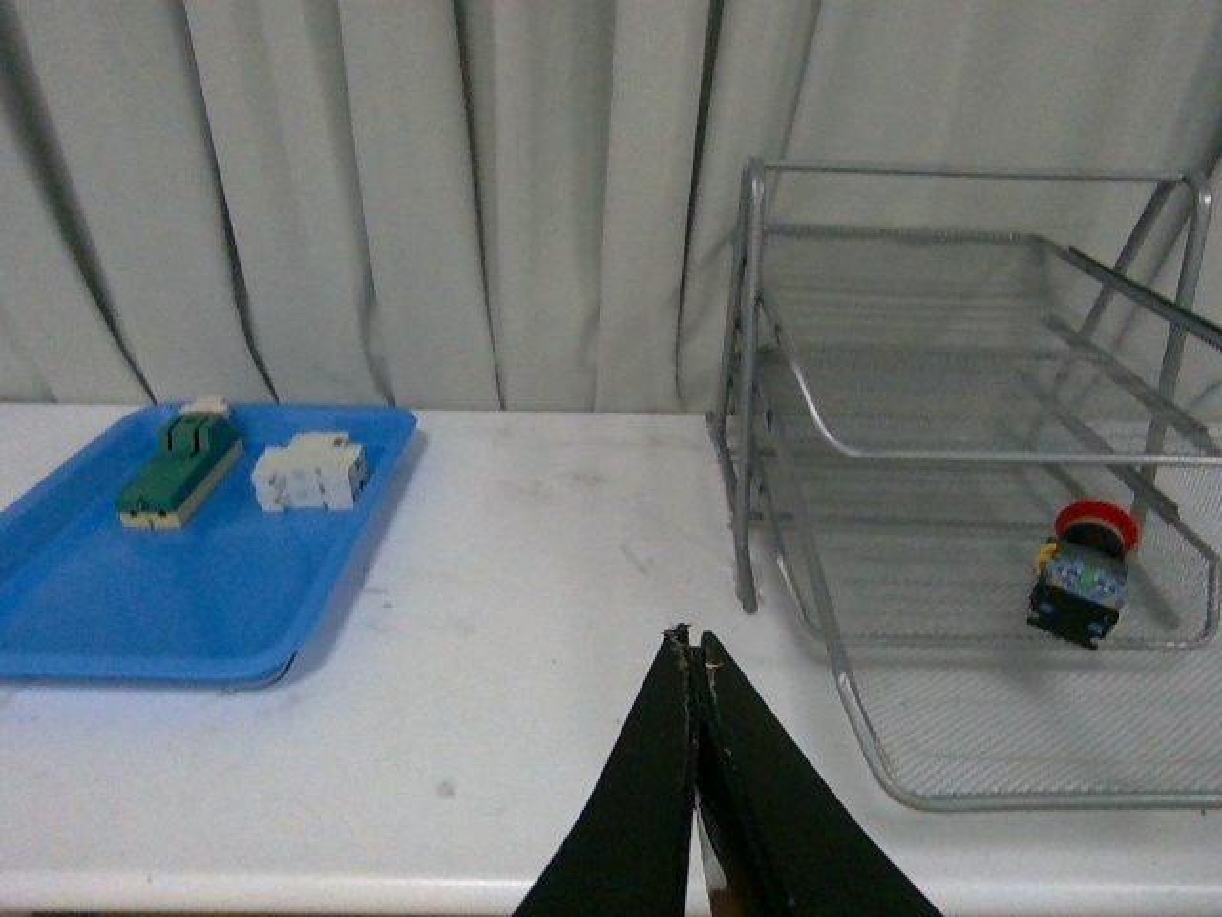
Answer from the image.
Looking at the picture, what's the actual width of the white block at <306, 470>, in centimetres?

8.6 centimetres

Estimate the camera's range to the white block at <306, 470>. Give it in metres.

0.593 metres

